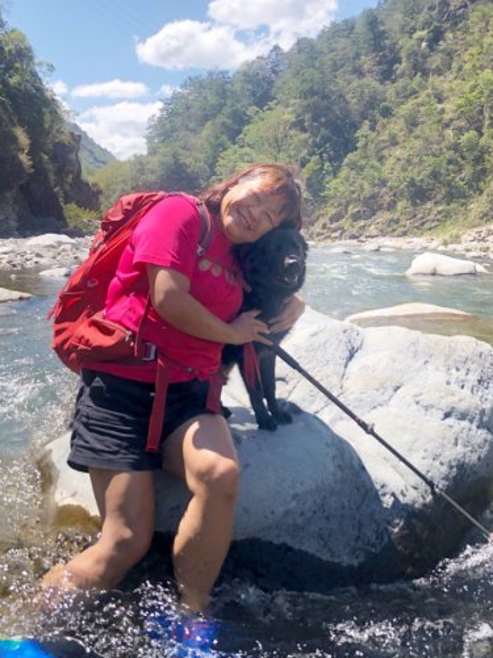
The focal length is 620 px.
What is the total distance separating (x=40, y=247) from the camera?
20.0m

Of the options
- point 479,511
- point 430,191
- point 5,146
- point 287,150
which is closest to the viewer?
point 479,511

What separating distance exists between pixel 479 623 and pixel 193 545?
122 cm

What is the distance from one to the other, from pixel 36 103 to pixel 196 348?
1286 inches

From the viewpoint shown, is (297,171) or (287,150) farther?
(287,150)

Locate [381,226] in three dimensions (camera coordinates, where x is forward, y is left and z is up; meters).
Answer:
(46.58, -10.09, 7.64)

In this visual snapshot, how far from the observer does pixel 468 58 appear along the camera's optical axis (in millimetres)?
53130

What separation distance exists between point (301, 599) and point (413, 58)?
73.7 metres

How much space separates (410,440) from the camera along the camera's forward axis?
130 inches

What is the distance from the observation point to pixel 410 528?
293 cm

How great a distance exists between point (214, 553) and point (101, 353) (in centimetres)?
85

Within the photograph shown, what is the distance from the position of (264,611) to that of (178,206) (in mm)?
1664

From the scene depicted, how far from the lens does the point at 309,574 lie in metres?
2.74

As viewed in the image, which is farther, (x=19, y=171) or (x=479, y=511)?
(x=19, y=171)

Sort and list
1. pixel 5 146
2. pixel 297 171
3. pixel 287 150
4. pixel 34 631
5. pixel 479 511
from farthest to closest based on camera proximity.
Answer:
1. pixel 287 150
2. pixel 5 146
3. pixel 479 511
4. pixel 297 171
5. pixel 34 631

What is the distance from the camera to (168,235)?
2238 millimetres

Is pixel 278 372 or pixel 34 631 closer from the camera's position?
pixel 34 631

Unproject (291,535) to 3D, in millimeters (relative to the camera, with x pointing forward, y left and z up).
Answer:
(2762, -200, -925)

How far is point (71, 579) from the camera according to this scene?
2.27m

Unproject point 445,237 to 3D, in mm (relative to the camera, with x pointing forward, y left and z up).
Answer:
(34042, -10797, 5001)

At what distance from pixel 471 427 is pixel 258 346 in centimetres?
133

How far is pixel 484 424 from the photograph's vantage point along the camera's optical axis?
3.50 meters

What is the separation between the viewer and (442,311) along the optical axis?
364 inches
